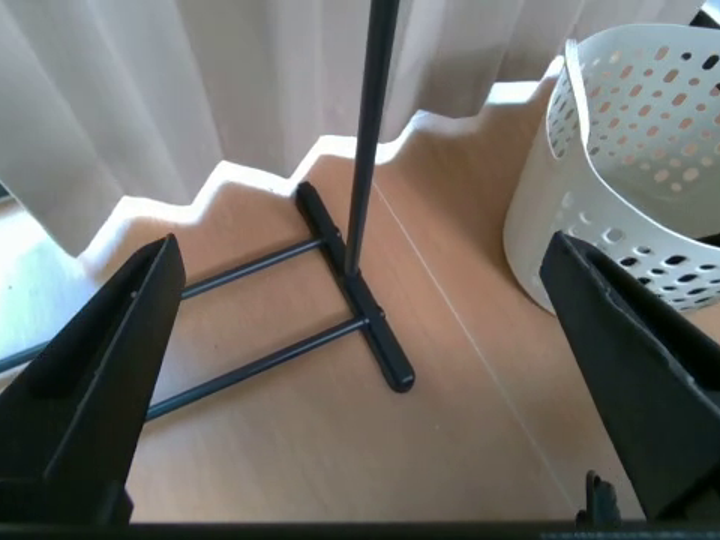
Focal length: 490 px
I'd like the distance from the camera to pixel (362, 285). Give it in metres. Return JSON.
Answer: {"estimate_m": 0.773}
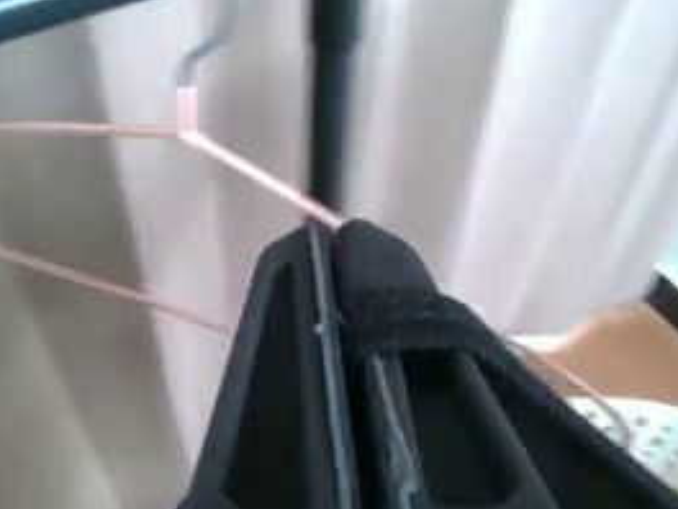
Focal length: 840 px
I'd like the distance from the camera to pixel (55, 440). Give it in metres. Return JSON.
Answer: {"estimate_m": 0.834}
